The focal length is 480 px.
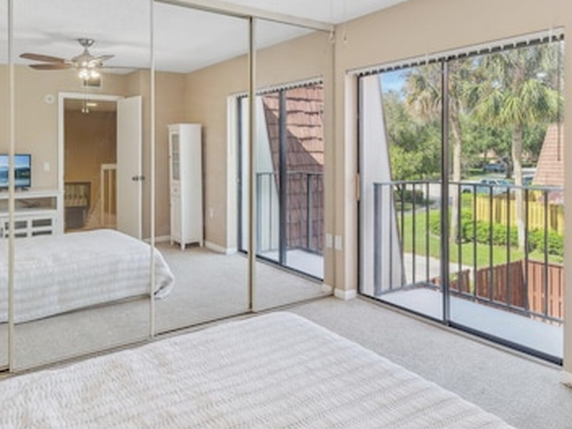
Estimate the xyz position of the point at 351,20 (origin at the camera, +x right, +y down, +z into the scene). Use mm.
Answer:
(571, -1685, 3962)

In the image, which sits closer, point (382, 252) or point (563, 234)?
point (563, 234)

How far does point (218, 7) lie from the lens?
11.5 ft

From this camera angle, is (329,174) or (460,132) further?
(329,174)

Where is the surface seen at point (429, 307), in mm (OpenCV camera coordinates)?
(1162, 737, 3937)

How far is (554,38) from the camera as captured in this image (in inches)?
107

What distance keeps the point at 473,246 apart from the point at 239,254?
191cm

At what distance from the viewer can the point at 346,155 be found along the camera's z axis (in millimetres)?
4172

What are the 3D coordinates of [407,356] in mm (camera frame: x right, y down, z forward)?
(777, 896, 3161)

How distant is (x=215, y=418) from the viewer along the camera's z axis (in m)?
1.52

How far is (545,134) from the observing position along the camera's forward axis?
2.99 metres

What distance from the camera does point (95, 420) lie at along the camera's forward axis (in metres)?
1.52

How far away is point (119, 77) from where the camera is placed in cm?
324

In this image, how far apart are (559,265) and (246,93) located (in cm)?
274

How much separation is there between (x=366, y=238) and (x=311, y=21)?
77.5 inches

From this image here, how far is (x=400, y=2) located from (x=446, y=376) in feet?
8.66

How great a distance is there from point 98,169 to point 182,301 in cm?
121

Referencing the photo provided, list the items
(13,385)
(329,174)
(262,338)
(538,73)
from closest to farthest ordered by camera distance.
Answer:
(13,385) → (262,338) → (538,73) → (329,174)

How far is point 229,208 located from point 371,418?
2849 millimetres

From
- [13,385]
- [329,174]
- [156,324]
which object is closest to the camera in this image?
[13,385]

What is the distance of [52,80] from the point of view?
2.95m

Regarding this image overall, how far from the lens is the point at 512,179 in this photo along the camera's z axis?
131 inches

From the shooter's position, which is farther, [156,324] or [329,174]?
[329,174]
